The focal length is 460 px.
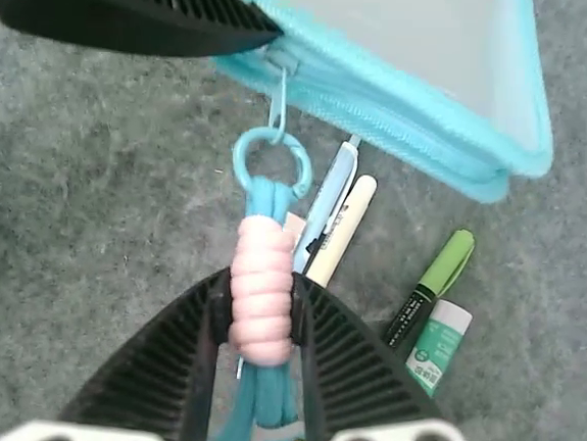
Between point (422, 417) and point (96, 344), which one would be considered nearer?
point (422, 417)

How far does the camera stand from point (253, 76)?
0.581 ft

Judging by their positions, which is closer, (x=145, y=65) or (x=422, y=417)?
(x=422, y=417)

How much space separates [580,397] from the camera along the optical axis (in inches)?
10.81

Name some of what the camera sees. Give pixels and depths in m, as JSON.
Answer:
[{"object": "green-and-white stick", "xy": [441, 345], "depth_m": 0.249}, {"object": "blue pen", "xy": [329, 207], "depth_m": 0.252}, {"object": "cream pen", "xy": [348, 225], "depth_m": 0.248}, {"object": "green highlighter", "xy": [433, 285], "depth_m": 0.256}]

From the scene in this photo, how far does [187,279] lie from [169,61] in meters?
0.115

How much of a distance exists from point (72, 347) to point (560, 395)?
0.272m

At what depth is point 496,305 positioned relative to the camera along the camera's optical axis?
0.268 metres

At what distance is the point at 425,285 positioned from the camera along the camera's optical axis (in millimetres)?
256

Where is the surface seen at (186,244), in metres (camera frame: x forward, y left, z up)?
(0.239, 0.056, -0.012)

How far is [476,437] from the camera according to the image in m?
0.262

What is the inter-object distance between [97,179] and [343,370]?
183 millimetres

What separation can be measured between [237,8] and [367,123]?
70 millimetres

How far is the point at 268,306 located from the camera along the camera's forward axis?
121 mm

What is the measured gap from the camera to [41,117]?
0.230 m

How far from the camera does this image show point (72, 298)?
0.229m

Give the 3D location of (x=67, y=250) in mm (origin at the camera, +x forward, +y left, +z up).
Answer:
(229, 112, -15)

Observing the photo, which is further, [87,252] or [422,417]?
[87,252]
